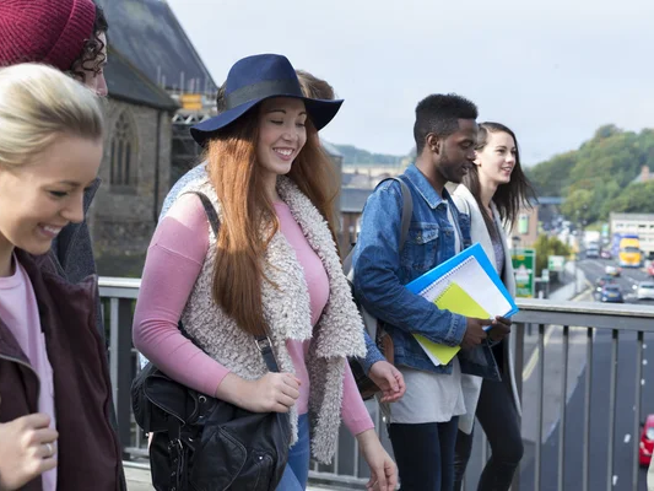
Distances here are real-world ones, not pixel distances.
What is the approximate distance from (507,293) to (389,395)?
0.67 meters

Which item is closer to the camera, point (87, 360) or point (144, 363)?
point (87, 360)

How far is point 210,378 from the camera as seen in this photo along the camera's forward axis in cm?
188

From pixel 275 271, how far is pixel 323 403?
403mm

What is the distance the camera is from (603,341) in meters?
60.9

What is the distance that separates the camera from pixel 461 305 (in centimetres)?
298

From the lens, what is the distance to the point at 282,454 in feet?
6.15

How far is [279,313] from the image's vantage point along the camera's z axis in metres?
1.94

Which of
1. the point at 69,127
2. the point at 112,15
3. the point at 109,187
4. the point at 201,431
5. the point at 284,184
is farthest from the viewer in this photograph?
the point at 112,15

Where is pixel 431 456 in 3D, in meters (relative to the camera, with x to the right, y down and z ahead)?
(0.34, 0.70, 2.80)

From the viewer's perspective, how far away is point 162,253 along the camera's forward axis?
1932mm

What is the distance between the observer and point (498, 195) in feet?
13.5

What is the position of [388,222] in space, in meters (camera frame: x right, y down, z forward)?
(0.21, -0.08, 2.87)

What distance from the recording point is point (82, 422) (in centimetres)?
138

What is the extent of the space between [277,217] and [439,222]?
1054 millimetres

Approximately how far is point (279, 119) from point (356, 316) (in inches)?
21.2

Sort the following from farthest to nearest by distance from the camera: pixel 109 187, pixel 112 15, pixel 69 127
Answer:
pixel 112 15
pixel 109 187
pixel 69 127

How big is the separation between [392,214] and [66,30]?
4.59ft

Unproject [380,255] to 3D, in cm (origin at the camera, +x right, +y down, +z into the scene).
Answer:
(18, 3, 283)

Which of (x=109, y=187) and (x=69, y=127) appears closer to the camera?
(x=69, y=127)

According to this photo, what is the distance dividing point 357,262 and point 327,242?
0.69 metres

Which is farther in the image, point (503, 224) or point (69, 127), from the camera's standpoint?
point (503, 224)

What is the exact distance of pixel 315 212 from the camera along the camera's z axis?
7.35ft
